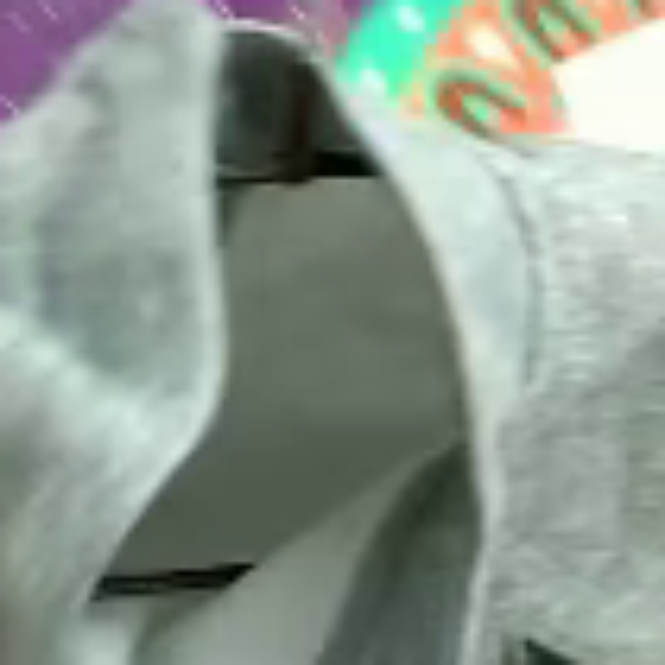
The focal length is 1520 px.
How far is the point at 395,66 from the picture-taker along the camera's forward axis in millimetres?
749

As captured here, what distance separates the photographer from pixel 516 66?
772mm

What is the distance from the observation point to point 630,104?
0.777 meters

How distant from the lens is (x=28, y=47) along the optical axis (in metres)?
0.683
